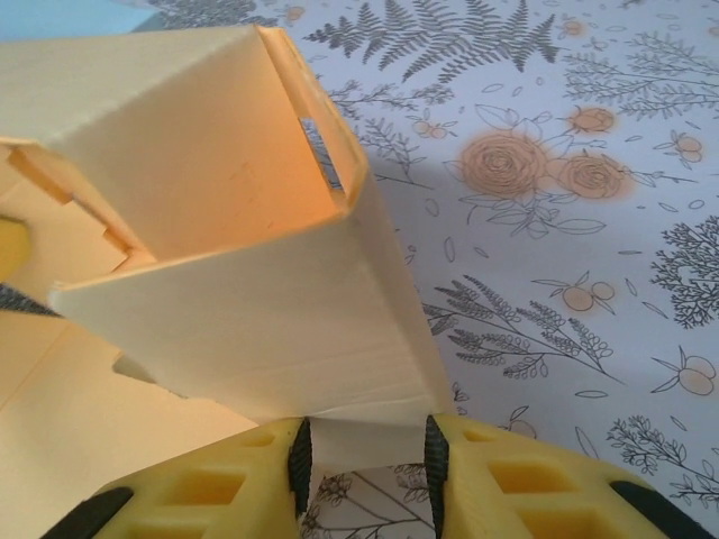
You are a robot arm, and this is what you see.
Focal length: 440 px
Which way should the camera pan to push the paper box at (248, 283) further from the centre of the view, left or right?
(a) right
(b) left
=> a
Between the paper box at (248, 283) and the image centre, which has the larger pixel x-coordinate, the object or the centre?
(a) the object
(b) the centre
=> b
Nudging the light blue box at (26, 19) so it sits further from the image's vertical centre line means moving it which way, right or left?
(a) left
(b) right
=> a
